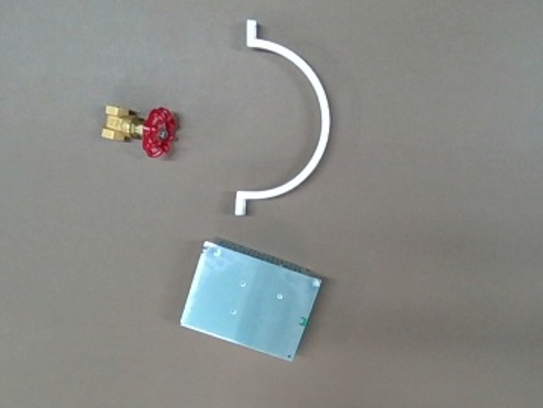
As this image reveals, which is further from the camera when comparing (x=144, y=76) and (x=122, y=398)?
(x=122, y=398)

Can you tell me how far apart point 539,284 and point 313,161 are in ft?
0.947

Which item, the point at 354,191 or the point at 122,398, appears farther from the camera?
the point at 122,398

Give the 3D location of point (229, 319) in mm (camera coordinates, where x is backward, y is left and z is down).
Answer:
(-630, 45, 125)

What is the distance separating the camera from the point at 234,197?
649 mm

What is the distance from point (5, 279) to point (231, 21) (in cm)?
38.4

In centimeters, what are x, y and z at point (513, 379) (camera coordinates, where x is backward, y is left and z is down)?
(-65.6, -28.1, 20.4)

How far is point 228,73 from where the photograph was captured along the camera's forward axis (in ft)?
2.080

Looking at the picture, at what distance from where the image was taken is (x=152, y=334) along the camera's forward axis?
673 mm

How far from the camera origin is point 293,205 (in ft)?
2.122

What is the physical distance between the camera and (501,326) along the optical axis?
25.59 inches

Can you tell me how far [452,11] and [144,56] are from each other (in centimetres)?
32.2

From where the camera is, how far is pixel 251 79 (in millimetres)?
633

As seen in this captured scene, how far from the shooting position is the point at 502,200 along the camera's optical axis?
24.94 inches

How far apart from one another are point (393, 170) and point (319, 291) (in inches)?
6.17

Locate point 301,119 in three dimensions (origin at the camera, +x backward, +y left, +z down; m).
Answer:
(-0.635, -0.032, -0.089)

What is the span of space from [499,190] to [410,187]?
9.7 centimetres

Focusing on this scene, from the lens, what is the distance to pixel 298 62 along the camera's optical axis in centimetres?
60.7

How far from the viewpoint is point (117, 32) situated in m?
0.635

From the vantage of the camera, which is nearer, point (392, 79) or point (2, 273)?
point (392, 79)

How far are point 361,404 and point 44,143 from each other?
0.463m
